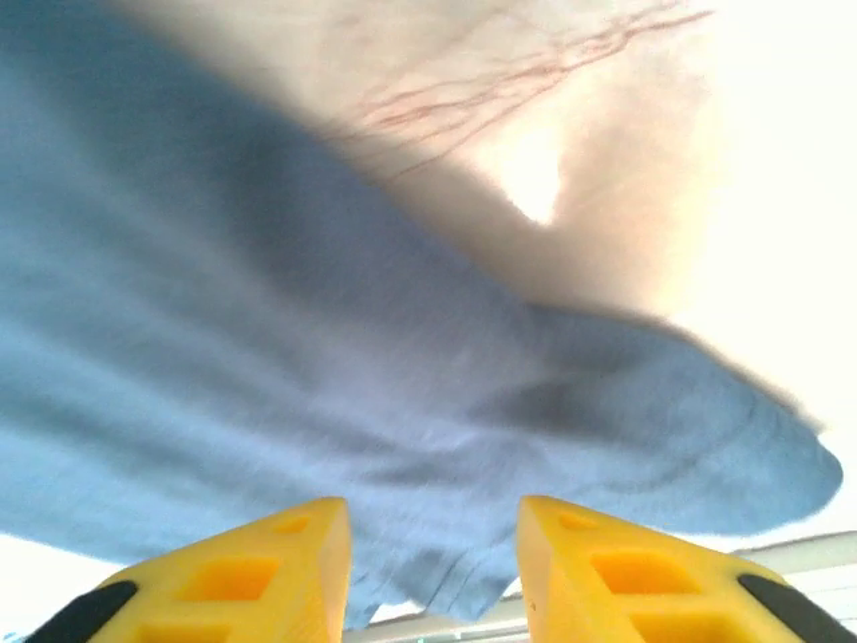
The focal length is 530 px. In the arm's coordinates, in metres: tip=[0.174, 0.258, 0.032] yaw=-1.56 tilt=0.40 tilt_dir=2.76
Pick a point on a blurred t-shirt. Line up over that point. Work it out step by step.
Blurred t-shirt: pixel (268, 348)
Spot straight below the gripper: (447, 409)
Error right in the picture ≈ -0.034 m
Error up in the picture ≈ 0.015 m
Picture right, in the arm's axes = (cos(yaw), sin(yaw)) = (cos(-1.56), sin(-1.56)) = (0.011, -1.000)
Picture up, in the arm's axes = (-sin(yaw), cos(yaw)) = (1.000, 0.011)
Move = error right × picture right + error up × picture up = -0.034 × (0.011, -1.000) + 0.015 × (1.000, 0.011) = (0.015, 0.034) m
Target = tip + move = (0.174, 0.258) + (0.015, 0.034) = (0.189, 0.292) m
Length of the move = √(0.015² + 0.034²) = 0.037 m
Lined up already (within 0.02 m)? 0.037 ≥ 0.02, so no
